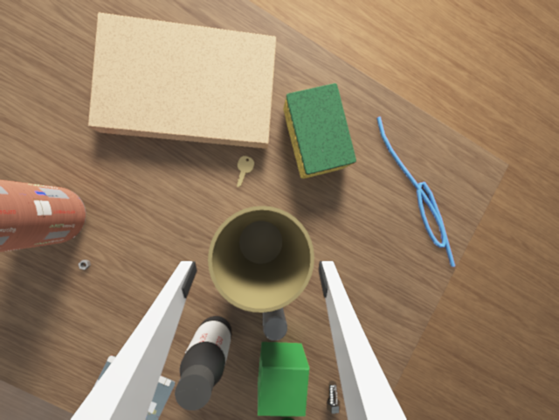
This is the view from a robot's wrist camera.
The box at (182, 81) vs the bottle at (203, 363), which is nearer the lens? That would be the bottle.
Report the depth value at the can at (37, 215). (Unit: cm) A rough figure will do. I'd estimate 22 cm.
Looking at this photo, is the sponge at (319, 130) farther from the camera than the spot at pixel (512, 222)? no
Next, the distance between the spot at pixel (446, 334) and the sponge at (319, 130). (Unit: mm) I'd say 1482 mm.
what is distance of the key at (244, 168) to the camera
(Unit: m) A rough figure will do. Its depth is about 0.30 m.
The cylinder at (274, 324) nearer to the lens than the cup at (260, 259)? yes
